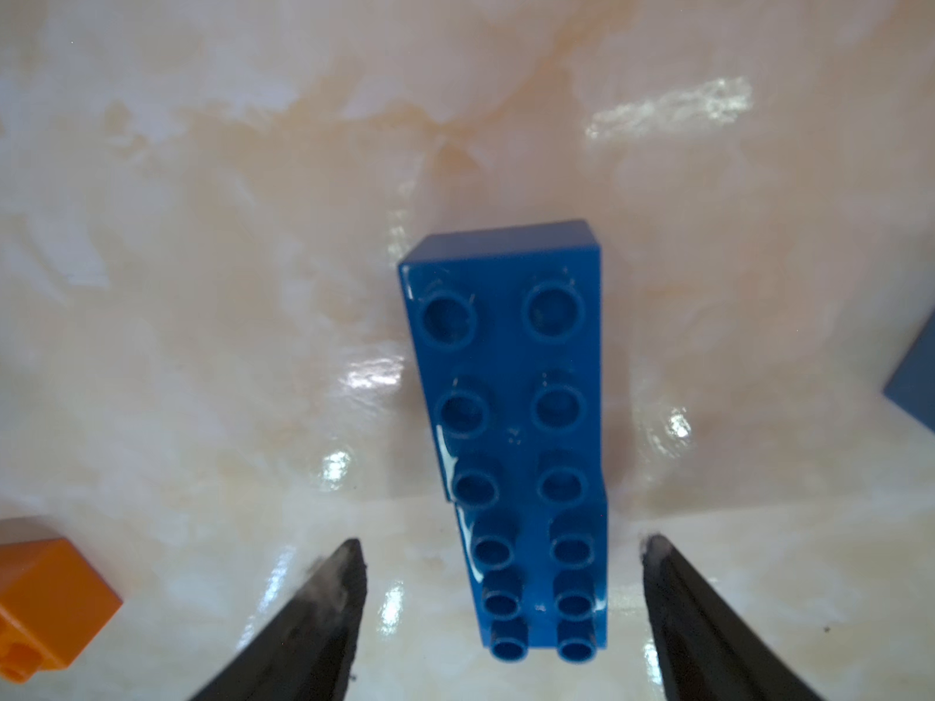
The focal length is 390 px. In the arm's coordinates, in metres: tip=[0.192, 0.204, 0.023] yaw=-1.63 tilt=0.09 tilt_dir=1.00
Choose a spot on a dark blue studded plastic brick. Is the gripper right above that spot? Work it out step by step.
Dark blue studded plastic brick: pixel (503, 298)
Spot straight below the gripper: (501, 563)
Offset right in the picture ≈ 0.001 m
Offset up in the picture ≈ 0.065 m
Picture right, in the arm's axes = (cos(yaw), sin(yaw)) = (cos(-1.63), sin(-1.63)) = (-0.059, -0.998)
Picture up, in the arm's axes = (-sin(yaw), cos(yaw)) = (0.998, -0.059)
Move = offset right × picture right + offset up × picture up = 0.001 × (-0.059, -0.998) + 0.065 × (0.998, -0.059) = (0.065, -0.005) m
New position = tip + move = (0.192, 0.204) + (0.065, -0.005) = (0.257, 0.199) m
Distance to move = √(0.065² + (-0.005)²) = 0.065 m
Lined up (within 0.02 m)? 0.065 ≥ 0.02, so no
